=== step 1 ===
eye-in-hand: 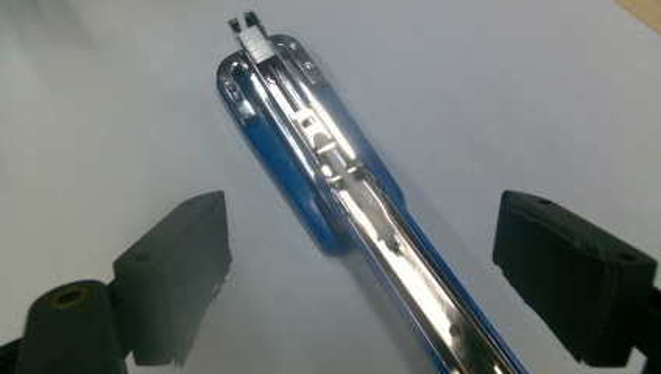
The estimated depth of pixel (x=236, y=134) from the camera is 0.195 metres.
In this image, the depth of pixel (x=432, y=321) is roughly 0.123 metres.
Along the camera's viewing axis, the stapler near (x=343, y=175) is 0.148 metres out.
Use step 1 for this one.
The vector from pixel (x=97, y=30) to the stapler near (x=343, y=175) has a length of 0.216 metres.
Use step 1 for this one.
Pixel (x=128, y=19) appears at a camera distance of 0.238 metres.
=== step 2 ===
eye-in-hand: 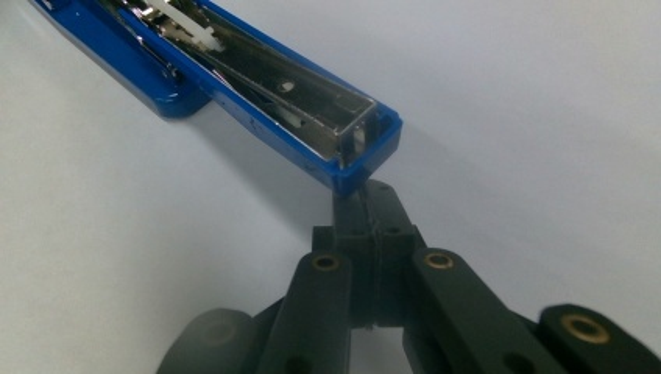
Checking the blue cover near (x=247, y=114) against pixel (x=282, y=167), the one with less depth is the blue cover near (x=247, y=114).
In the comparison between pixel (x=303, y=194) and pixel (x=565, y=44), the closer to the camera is pixel (x=303, y=194).
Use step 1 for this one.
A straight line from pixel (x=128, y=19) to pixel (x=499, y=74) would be 0.252 metres long.
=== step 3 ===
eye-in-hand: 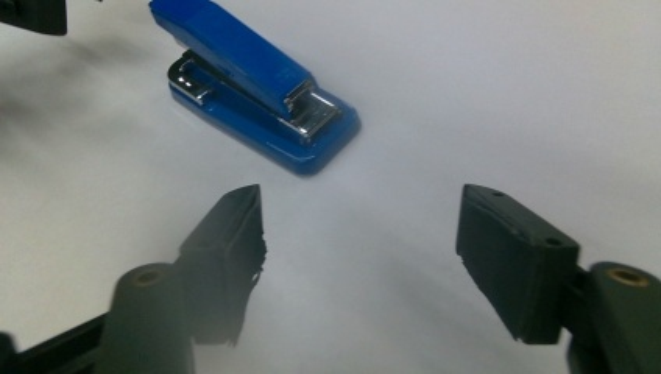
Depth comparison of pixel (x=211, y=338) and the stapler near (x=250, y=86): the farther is the stapler near (x=250, y=86).
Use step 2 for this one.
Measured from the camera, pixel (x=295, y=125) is 0.102 metres away.
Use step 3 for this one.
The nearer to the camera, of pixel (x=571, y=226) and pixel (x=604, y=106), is pixel (x=571, y=226).
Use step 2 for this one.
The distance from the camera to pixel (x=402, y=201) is 0.122 metres.
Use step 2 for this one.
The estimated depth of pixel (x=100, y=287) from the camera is 0.110 metres.
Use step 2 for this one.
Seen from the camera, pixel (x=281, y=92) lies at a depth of 0.104 metres.
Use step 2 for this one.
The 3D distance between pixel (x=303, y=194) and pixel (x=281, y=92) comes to 0.037 metres.
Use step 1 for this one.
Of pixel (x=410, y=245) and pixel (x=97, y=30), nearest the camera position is pixel (x=410, y=245).
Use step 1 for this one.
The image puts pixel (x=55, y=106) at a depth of 0.210 metres.
